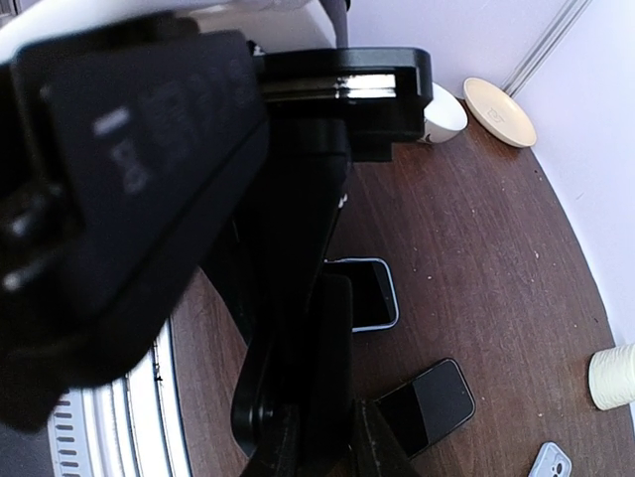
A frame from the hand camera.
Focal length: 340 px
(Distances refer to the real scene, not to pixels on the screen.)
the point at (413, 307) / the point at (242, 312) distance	0.289 metres
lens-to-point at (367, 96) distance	0.080 metres
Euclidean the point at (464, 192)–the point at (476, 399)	0.299 metres
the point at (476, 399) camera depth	0.326 metres
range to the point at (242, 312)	0.106 metres
